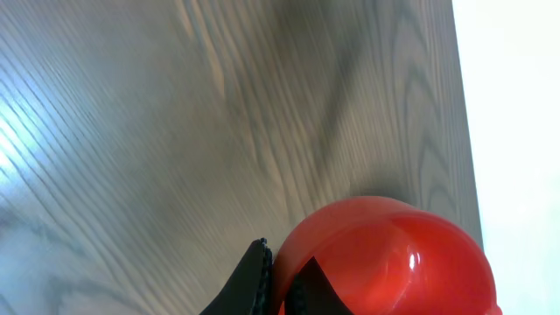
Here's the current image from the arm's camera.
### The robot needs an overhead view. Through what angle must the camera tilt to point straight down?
30°

